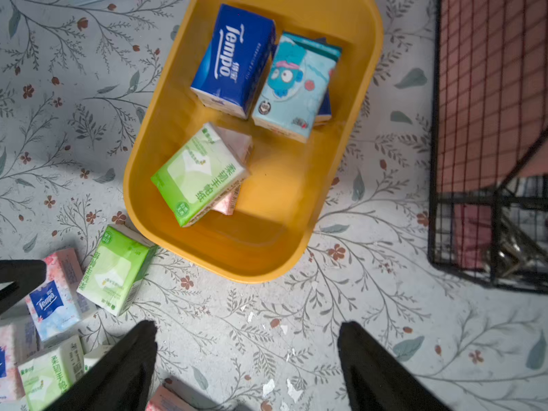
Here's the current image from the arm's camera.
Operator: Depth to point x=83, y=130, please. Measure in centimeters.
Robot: Approx. 25.6 centimeters.
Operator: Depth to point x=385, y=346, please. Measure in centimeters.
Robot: Approx. 24.6 centimeters.
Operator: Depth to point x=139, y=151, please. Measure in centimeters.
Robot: Approx. 18.8 centimeters.
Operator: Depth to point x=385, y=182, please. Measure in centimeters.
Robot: Approx. 25.2 centimeters.
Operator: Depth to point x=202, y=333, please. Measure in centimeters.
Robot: Approx. 24.6 centimeters.
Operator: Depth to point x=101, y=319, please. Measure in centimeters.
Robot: Approx. 24.8 centimeters.
